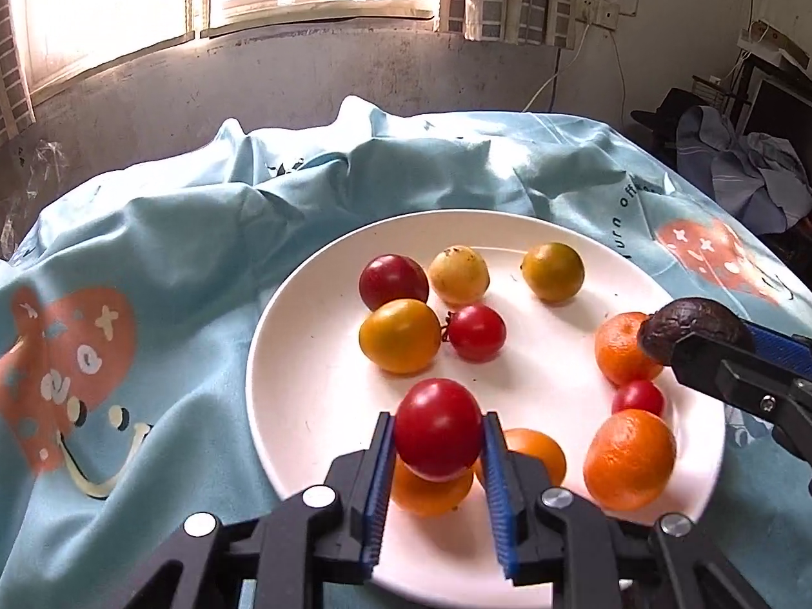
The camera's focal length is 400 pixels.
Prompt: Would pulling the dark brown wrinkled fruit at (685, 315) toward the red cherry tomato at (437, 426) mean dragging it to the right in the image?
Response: no

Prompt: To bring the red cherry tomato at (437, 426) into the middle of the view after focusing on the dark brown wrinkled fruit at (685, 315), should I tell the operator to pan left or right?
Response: left

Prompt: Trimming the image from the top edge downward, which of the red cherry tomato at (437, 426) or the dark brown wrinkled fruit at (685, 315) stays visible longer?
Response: the red cherry tomato

